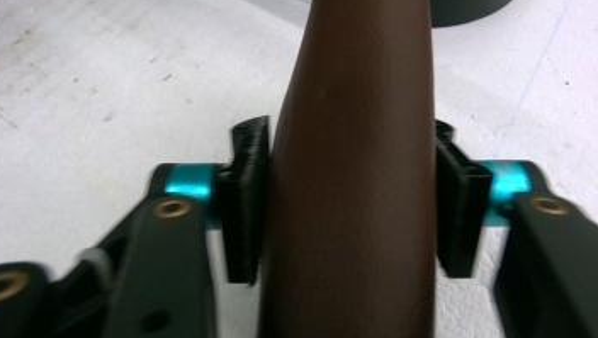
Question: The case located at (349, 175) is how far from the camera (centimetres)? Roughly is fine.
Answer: 7

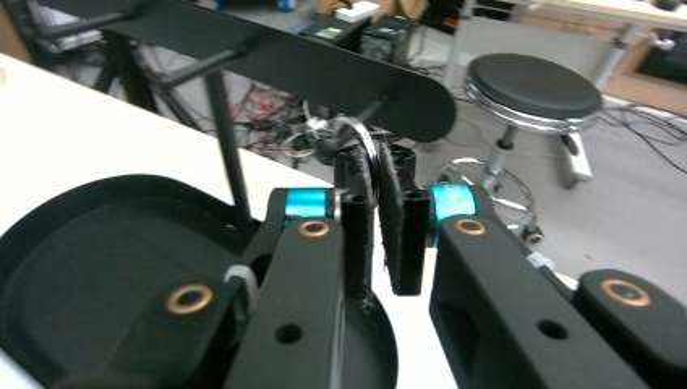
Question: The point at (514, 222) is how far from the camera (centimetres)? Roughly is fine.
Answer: 119

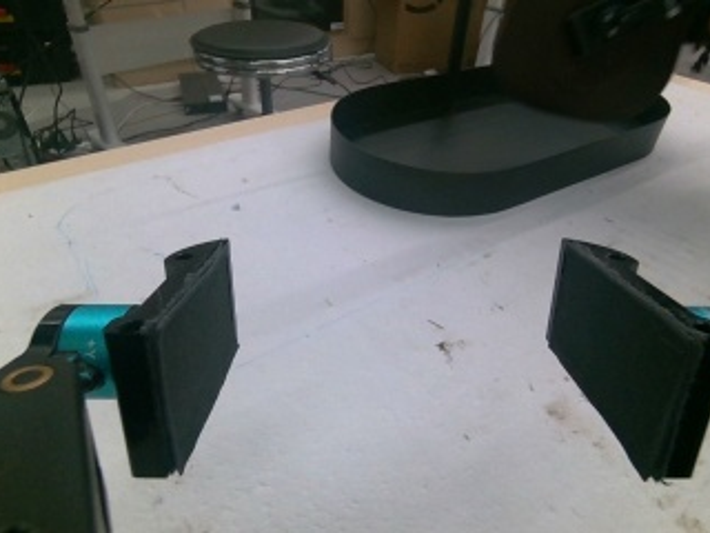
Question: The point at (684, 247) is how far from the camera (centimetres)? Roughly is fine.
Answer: 28

